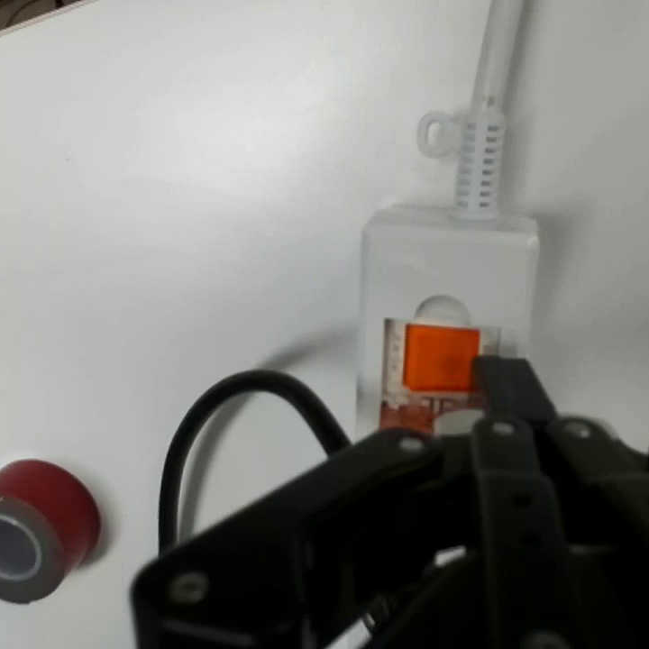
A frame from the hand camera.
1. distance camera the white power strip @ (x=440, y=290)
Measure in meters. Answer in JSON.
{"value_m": 0.179}
